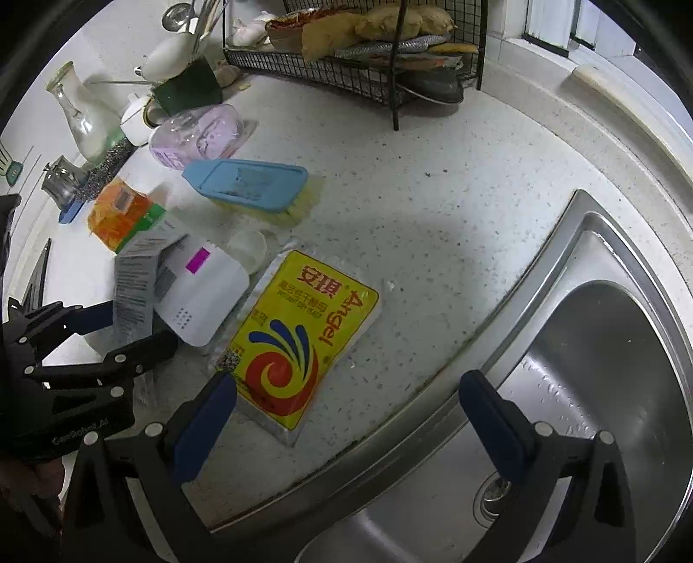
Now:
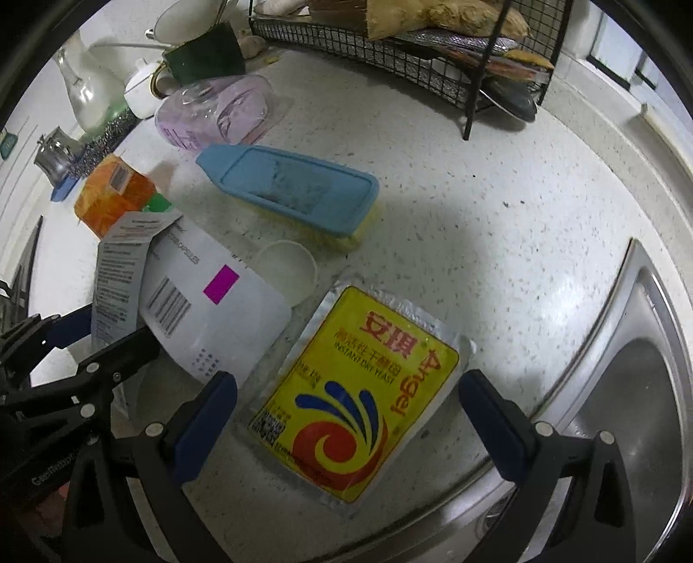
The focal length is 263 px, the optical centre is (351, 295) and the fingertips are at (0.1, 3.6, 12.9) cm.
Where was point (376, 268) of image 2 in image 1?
[312, 236]
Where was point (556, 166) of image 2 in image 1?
[487, 137]
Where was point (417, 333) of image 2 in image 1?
[341, 278]
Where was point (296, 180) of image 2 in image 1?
[251, 179]
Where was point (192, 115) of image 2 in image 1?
[181, 141]
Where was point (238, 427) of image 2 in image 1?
[208, 367]
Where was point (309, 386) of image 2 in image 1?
[258, 325]
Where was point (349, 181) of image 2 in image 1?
[286, 173]
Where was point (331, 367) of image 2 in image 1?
[275, 309]
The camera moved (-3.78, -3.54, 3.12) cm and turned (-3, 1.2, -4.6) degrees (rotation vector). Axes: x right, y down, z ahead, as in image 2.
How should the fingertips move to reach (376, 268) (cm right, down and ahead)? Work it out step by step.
Same point in image 1: (312, 236)
Lens distortion: small
With the camera's turn undone = (312, 236) rotated by (3, -1.2, 4.6) degrees = (311, 218)
Shift in x = 311 - 376 = -65 px
Pixels from centre = 311 - 351 = -40 px
Depth = (focal length × move right - pixels from centre × move ahead) / shift = (263 × (-3.78) - (-40) × 3.12) / (-65) = (-994.14 - (-124.8)) / (-65) = -869.34 / (-65) = 13.4 cm
Right of the camera = (x - centre x) × depth / focal length = (376 - 351) × 13.4 / 263 = 1.3 cm
Down from the camera = (y - centre y) × depth / focal length = (268 - 295) × 13.4 / 263 = -1.4 cm
From the fingertips = (right, down, depth) - fingertips = (1.3, -1.4, 13.4) - (0.1, 3.6, 12.9) = (1.2, -5.0, 0.5) cm
Between the fingers? no
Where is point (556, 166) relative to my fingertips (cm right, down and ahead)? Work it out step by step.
Same point in image 1: (487, 137)
Lens distortion: too large to triangulate
Estimated depth ≈ 14.7 cm
Right of the camera ≈ 17.0 cm
Down from the camera ≈ -10.8 cm
From the fingertips = (right, down, depth) - fingertips = (17.0, -10.8, 14.7) - (0.1, 3.6, 12.9) = (16.9, -14.4, 1.8) cm
Between the fingers? no
